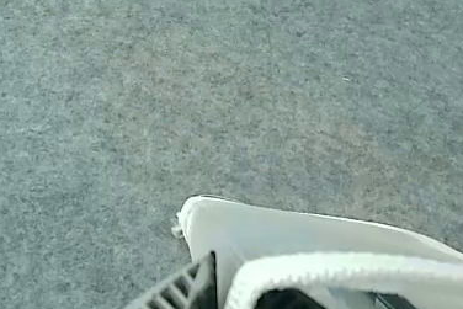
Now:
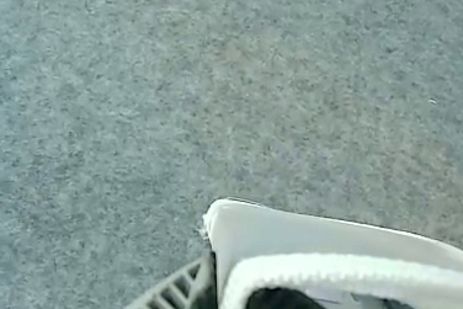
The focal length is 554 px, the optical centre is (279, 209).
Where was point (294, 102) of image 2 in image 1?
[209, 97]
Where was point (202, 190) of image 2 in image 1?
[123, 196]
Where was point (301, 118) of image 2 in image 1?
[217, 112]
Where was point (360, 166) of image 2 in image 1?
[281, 152]
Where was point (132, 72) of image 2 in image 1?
[38, 86]
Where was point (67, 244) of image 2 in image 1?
out of view
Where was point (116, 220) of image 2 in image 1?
[36, 239]
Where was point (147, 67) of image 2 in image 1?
[53, 79]
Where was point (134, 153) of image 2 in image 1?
[49, 168]
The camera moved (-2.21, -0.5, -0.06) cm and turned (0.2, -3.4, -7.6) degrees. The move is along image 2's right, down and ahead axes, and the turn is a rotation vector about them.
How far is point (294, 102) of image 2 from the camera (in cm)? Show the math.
Same point in image 1: (209, 97)
Lens distortion: small
Corrected for the turn = (209, 97) rotated by (-0.2, 3.4, 7.6) degrees = (257, 93)
Shift in x = 257 - 294 = -37 px
Pixels from centre = 257 - 279 = -22 px
Depth = (focal length * move right - pixels from centre * move ahead) / shift = (554 * (-2.21) - (-22) * (-0.06)) / (-37) = (-1224.34 - 1.32) / (-37) = -1225.66 / (-37) = 33.1 cm
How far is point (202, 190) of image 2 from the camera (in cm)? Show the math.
Same point in image 1: (123, 196)
Lens distortion: small
Corrected for the turn = (123, 196) rotated by (-0.2, 3.4, 7.6) degrees = (161, 180)
Shift in x = 161 - 202 = -41 px
Pixels from centre = 161 - 279 = -118 px
Depth = (focal length * move right - pixels from centre * move ahead) / shift = (554 * (-2.21) - (-118) * (-0.06)) / (-41) = (-1224.34 - 7.08) / (-41) = -1231.42 / (-41) = 30.0 cm
